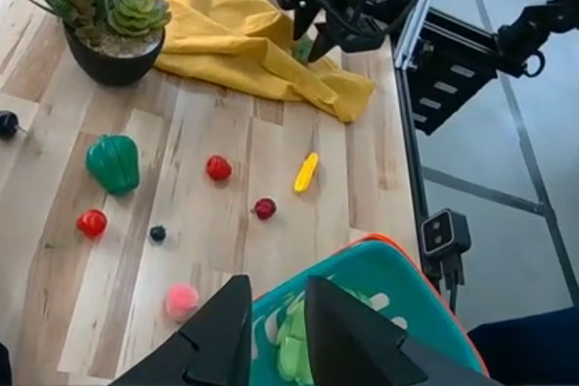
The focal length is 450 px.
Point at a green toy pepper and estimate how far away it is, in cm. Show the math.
Position in the image: (111, 157)
Endpoints: (112, 134), (112, 194)
Size in the image = 194 - 134 = 60 px
Real size ~ 5.4 cm
Depth = focal length * real size / size in the image = 450 * 5.4 / 60 = 40.5 cm
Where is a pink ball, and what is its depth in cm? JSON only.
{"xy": [181, 299], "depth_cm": 38.2}
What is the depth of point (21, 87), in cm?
45.2
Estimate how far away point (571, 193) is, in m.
2.304
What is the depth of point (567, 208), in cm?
222.7
